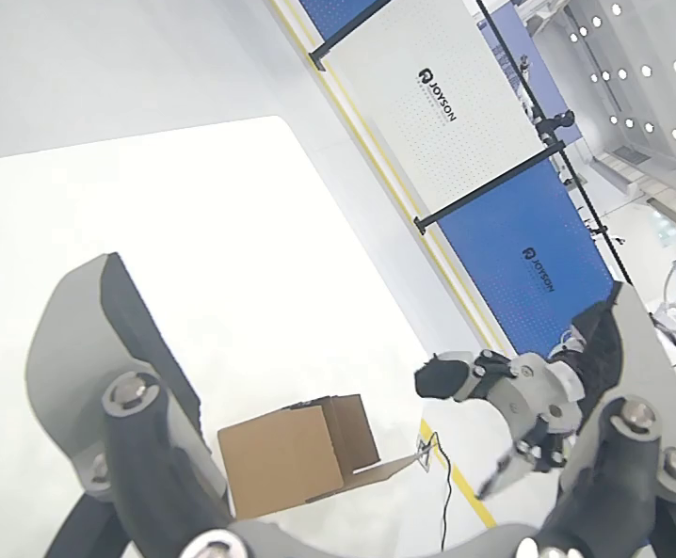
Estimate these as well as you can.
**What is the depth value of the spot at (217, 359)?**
477 mm, roughly.

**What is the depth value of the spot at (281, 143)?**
813 mm, roughly.

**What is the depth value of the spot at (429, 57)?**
2935 mm, roughly.

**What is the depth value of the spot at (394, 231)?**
2998 mm, roughly.

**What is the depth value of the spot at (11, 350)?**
322 mm, roughly.

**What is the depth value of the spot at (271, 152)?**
762 mm, roughly.

